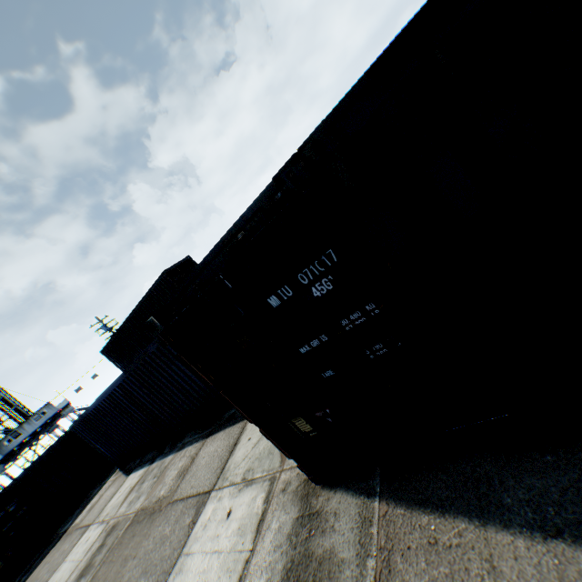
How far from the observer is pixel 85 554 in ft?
27.0

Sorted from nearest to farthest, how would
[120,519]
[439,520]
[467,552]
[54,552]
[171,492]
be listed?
[467,552]
[439,520]
[171,492]
[120,519]
[54,552]

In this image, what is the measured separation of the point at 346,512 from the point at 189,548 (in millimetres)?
3338

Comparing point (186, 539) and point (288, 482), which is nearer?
point (288, 482)

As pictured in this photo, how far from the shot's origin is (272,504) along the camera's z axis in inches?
165

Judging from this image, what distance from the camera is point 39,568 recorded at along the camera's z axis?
10.5 meters

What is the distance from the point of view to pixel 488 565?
2.06 metres

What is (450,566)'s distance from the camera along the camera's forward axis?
2.21 m

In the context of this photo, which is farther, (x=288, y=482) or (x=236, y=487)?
(x=236, y=487)

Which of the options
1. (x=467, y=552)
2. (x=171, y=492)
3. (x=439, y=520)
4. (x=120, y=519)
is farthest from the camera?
(x=120, y=519)

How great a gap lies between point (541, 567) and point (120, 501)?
38.8ft

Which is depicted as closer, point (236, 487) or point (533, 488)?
point (533, 488)

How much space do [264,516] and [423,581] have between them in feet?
8.22

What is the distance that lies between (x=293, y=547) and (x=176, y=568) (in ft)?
8.82

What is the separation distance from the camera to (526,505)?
2.16m

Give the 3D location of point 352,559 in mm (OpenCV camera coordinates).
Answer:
(585, 2561, 2773)

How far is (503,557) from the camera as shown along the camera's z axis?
6.68 feet

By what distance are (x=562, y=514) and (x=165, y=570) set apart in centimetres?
575

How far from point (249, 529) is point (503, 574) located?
10.8ft

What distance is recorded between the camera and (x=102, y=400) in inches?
436

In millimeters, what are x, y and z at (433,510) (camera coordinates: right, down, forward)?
(1267, 1955, 2590)

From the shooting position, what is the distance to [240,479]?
530 cm

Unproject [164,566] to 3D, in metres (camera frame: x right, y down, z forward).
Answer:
(-2.16, 4.69, 4.96)
